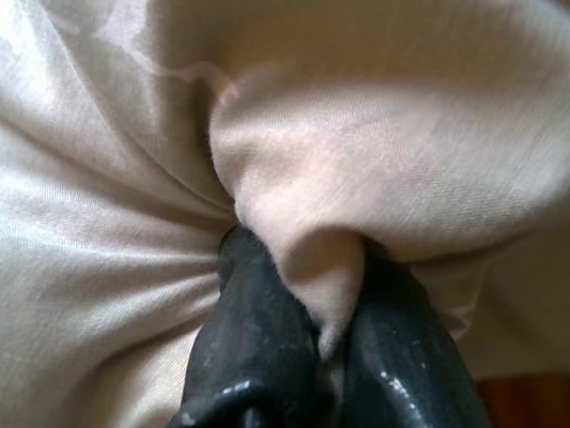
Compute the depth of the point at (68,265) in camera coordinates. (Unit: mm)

Looks like 86 mm.

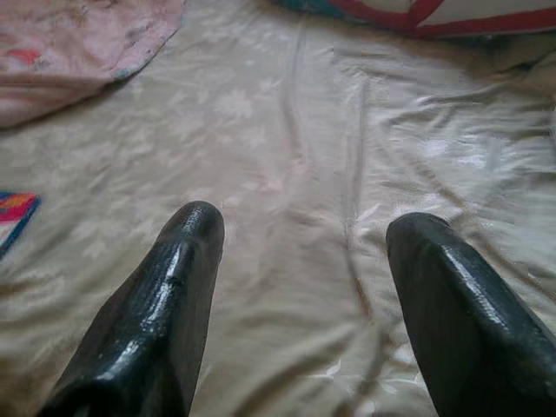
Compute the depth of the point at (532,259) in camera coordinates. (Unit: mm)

Looks like 480 mm.

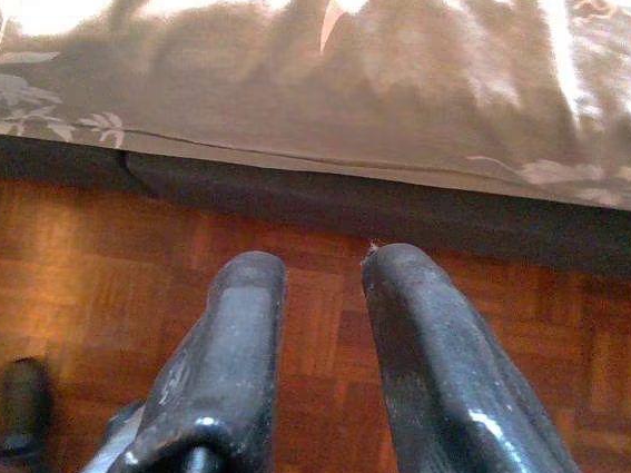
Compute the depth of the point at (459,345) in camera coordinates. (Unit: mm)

Looks like 61 mm.

